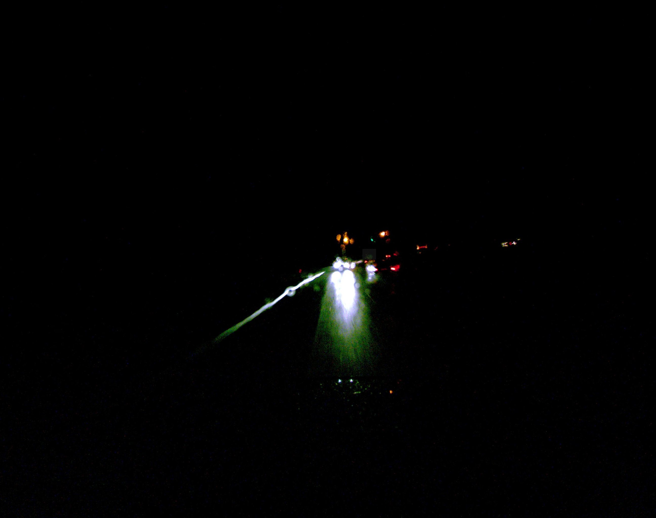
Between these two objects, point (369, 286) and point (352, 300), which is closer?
point (352, 300)

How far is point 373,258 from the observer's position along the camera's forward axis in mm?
44321

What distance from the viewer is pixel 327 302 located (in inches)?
364

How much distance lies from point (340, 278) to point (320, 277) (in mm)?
2958

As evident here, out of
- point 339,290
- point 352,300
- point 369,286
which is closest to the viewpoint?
point 352,300

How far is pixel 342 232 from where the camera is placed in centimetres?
7955

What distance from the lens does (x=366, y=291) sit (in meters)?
11.1

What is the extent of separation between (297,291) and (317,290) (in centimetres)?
111

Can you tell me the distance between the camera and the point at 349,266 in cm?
3268

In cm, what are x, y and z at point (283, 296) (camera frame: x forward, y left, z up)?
(1020, 205, -154)

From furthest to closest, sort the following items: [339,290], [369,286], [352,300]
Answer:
[369,286] > [339,290] > [352,300]

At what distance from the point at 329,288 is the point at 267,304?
500 centimetres

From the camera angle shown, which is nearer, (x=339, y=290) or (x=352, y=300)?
(x=352, y=300)

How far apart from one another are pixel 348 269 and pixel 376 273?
1474 centimetres

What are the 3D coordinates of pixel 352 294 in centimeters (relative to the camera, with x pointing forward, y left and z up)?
(1043, -107, -148)

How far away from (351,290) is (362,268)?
22.6 meters

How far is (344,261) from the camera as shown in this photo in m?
33.2

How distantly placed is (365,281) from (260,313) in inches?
379

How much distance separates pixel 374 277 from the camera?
17.3 m

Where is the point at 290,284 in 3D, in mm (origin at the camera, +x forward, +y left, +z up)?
(14529, 2453, -1468)

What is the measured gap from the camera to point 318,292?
39.5 feet

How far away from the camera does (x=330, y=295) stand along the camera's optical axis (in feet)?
35.0
